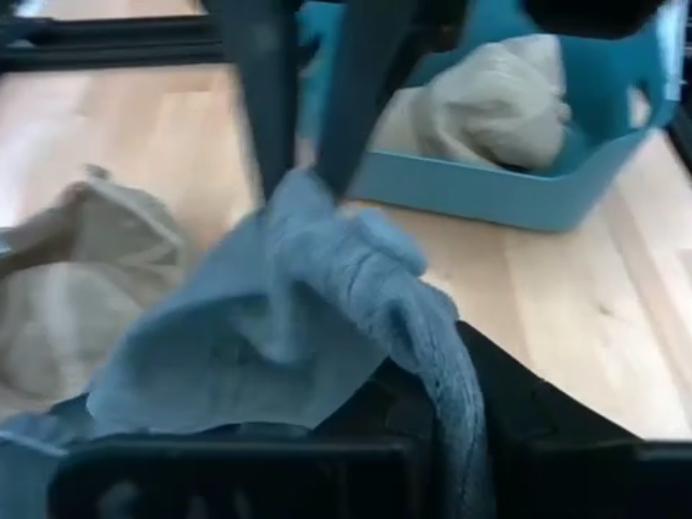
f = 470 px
> Determine whether the spot at [375, 192] or the spot at [193, 91] is closer to the camera. Answer in a sentence.
When the spot at [375, 192] and the spot at [193, 91] are compared by distance to the camera, the closer is the spot at [375, 192].
> Determine whether the spot at [545, 391] or the spot at [61, 67] is closer to the camera. Answer in a sentence.
When the spot at [545, 391] and the spot at [61, 67] are compared by distance to the camera, the closer is the spot at [545, 391].
> Determine whether the spot at [2, 98] or the spot at [662, 82] is closer to the camera. Answer in a sentence.
When the spot at [2, 98] and the spot at [662, 82] are compared by distance to the camera, the closer is the spot at [662, 82].
> Is the spot at [522, 179] in excess of 50 centimeters from the lens? Yes or no?
no
> how far between the spot at [545, 391] and the spot at [2, 98]
[centimeters] Answer in a sentence.
The spot at [545, 391] and the spot at [2, 98] sit about 66.7 centimeters from each other.
